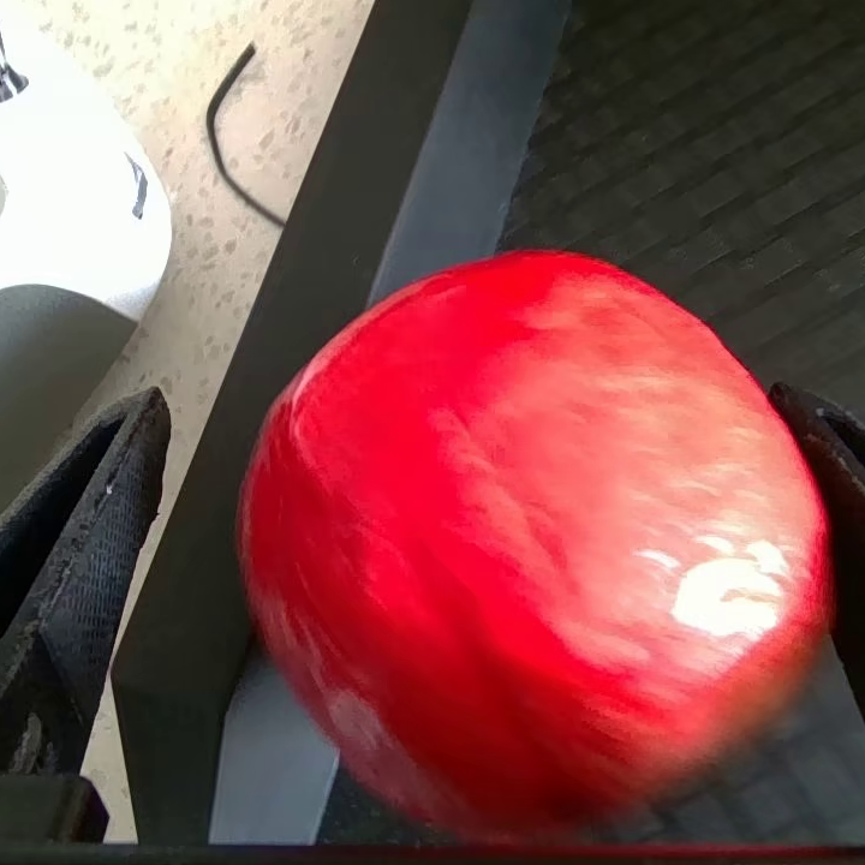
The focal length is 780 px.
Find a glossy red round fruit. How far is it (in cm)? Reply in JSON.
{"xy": [532, 542], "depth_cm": 8.3}
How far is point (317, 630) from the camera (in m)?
0.094
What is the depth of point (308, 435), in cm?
9.8
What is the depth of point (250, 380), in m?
0.152
